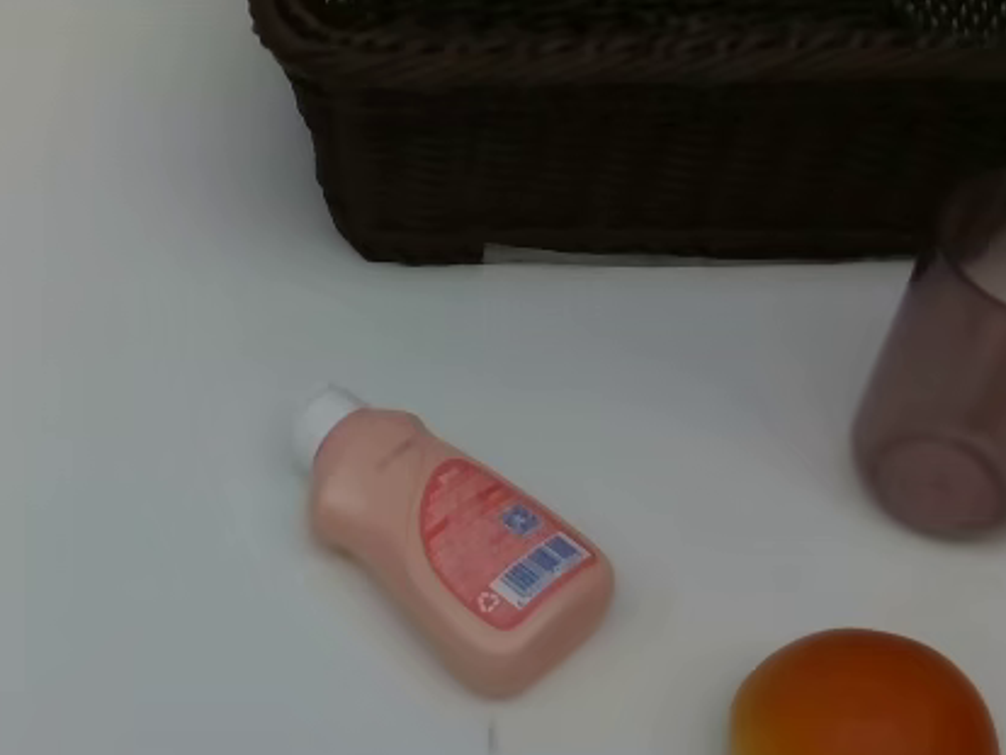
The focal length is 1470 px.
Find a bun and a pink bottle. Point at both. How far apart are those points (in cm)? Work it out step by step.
Bun: at (863, 736), depth ≈ 36.5 cm
Pink bottle: at (509, 588), depth ≈ 40.6 cm
Offset in the image plane ≈ 8.8 cm
Depth offset = 40.6 − 36.5 = 4.1 cm
Distance = √(offset in the image plane² + depth offset²) = √(8.8² + 4.1²) = 9.7 cm
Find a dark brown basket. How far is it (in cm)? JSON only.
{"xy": [722, 115], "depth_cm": 46.6}
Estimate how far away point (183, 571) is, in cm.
45.1
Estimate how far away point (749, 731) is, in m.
0.382
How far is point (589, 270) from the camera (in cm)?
52.9
